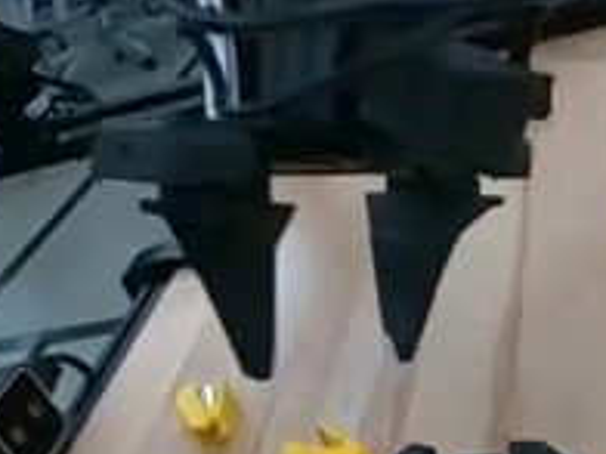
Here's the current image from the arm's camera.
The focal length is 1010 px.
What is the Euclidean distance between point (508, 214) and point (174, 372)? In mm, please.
204 millimetres.
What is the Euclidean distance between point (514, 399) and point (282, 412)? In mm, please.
114 millimetres.
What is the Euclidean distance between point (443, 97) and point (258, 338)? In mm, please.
109 millimetres.
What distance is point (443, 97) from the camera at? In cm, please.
34.3 centimetres.
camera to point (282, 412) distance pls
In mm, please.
470 millimetres.
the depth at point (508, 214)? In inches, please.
22.0 inches.
